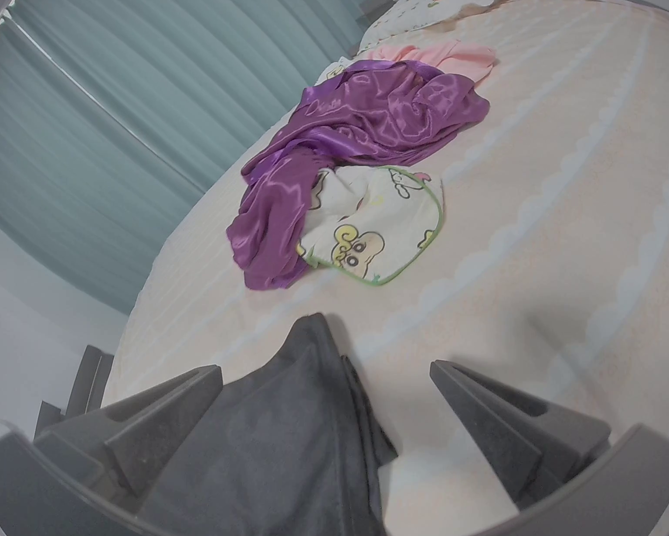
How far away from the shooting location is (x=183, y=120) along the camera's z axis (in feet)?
3.411

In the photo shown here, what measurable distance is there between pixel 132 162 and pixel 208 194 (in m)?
0.770

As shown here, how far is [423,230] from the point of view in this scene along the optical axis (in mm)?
160

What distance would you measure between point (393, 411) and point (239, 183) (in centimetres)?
71.4

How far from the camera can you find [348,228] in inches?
6.55

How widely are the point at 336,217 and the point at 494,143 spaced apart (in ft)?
0.518

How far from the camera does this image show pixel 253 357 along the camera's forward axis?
0.199m

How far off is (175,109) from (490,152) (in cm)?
160.6

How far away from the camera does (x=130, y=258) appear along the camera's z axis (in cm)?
144.5

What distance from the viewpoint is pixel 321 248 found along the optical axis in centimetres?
17.3

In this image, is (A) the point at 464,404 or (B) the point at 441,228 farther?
(B) the point at 441,228

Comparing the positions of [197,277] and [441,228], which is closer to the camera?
[441,228]

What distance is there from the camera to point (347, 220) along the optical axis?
0.562 feet

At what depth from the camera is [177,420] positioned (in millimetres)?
56

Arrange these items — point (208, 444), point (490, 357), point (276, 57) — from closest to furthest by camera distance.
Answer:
point (490, 357) < point (208, 444) < point (276, 57)

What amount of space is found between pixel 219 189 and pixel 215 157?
0.625 m

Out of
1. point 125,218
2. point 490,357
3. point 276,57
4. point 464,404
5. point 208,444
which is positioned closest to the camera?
point 464,404

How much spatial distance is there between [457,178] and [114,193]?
76.75 inches

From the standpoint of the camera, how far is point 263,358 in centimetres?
19.1

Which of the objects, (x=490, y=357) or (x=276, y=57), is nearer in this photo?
(x=490, y=357)

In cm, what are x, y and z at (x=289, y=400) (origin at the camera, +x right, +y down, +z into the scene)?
(-2.9, 8.8, 13.7)

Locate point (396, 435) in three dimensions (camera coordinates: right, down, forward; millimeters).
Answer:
(35, 90, 105)

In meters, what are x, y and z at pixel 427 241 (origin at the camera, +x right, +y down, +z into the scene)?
(0.066, -0.018, 0.155)
